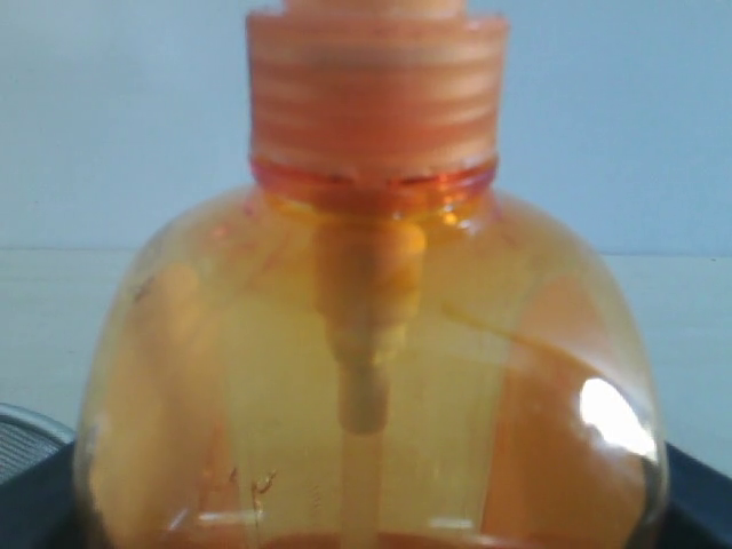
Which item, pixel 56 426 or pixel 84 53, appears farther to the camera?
pixel 84 53

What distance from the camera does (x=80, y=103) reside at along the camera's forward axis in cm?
46.6

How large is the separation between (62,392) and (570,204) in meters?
0.42

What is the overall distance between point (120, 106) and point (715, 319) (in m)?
0.49

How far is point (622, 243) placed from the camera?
0.52 m

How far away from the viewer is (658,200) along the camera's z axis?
502 mm

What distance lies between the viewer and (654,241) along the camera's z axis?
52.2 cm

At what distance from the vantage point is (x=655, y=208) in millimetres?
506

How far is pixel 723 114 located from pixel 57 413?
1.742 feet

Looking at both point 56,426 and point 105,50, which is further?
point 105,50

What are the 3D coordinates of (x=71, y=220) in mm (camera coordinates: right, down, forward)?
(-265, -29, 515)

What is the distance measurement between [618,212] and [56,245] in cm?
51.3

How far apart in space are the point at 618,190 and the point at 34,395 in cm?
47.1

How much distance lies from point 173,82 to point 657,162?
409 mm

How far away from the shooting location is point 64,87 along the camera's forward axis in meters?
0.46

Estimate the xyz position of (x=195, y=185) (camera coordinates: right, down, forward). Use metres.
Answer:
(-0.149, -0.059, 0.500)

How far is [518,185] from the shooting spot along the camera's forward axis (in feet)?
1.63

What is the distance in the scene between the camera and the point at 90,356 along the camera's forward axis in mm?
381

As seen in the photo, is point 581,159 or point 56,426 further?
point 581,159

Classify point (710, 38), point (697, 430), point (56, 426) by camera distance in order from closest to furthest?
point (56, 426), point (697, 430), point (710, 38)

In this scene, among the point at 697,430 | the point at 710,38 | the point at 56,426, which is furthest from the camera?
the point at 710,38

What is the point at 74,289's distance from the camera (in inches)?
18.12

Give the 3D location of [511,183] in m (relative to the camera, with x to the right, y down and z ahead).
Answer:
(0.130, -0.060, 0.497)
